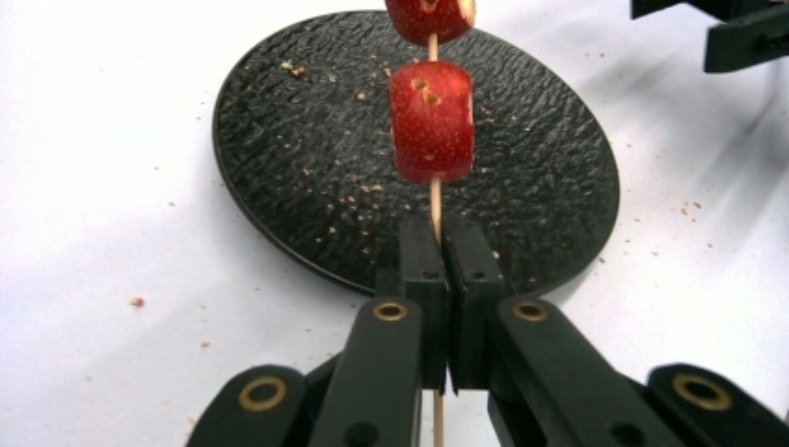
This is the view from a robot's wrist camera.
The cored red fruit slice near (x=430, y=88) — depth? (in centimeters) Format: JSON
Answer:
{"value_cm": 8.8}
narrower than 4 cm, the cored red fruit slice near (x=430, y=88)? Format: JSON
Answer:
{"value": true}
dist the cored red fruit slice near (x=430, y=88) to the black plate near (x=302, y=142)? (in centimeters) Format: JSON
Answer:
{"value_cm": 12.6}
